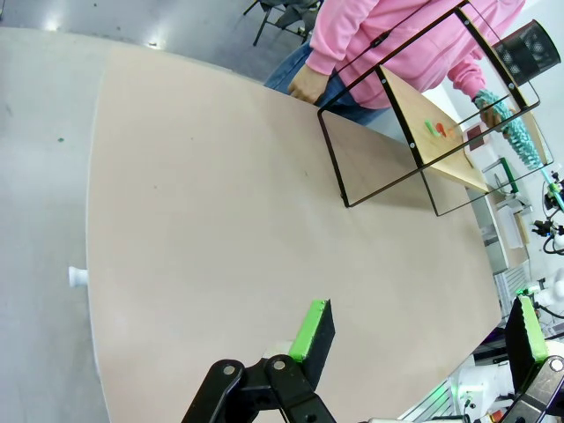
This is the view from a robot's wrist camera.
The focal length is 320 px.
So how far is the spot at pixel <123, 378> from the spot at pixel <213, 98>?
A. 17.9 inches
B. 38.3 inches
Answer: A.
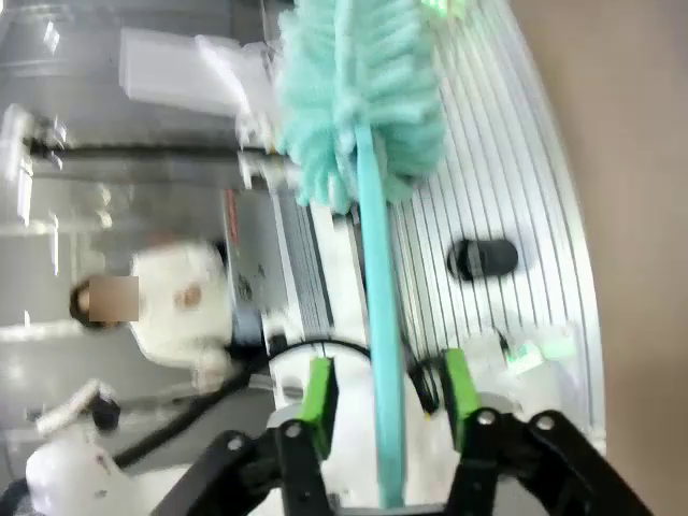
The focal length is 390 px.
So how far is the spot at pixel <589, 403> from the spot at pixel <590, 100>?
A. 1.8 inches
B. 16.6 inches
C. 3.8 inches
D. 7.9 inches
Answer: B.
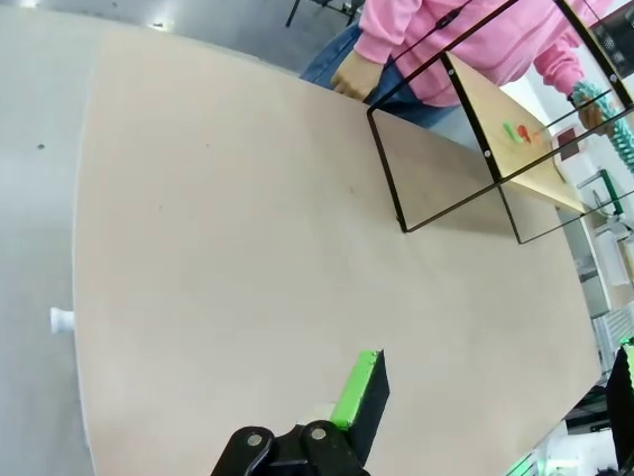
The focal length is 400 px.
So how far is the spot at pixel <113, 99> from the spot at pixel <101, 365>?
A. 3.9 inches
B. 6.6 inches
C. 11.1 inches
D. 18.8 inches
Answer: C.
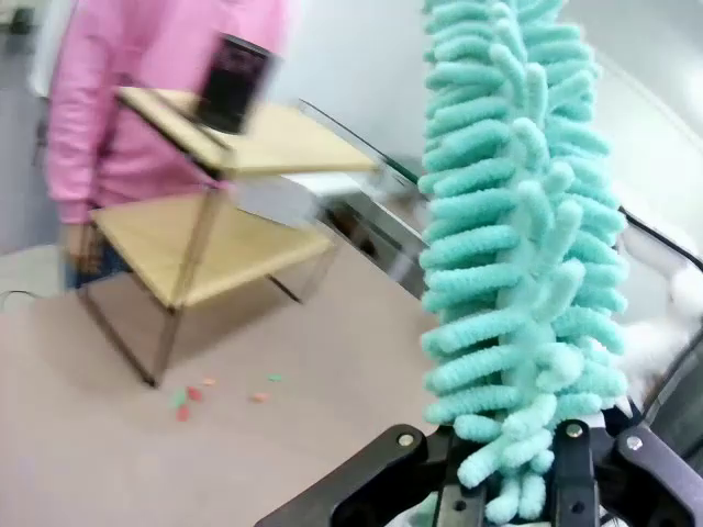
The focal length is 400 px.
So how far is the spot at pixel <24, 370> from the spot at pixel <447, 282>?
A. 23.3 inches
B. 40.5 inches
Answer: A.
